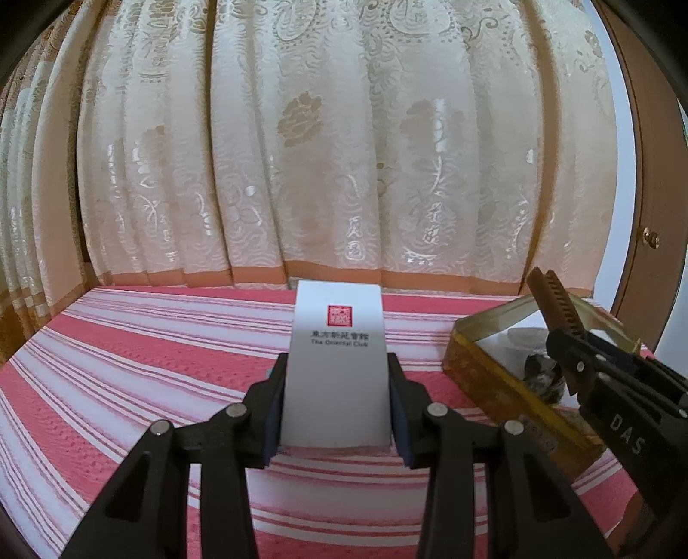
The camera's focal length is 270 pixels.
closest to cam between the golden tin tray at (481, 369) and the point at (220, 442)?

the point at (220, 442)

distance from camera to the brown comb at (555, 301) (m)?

about 0.126 meters

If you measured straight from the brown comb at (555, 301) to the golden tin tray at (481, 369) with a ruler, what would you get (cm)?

about 9.5 centimeters

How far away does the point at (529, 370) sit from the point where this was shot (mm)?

about 193 millimeters

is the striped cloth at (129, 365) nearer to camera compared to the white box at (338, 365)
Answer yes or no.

no

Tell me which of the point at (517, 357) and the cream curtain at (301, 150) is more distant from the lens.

the cream curtain at (301, 150)

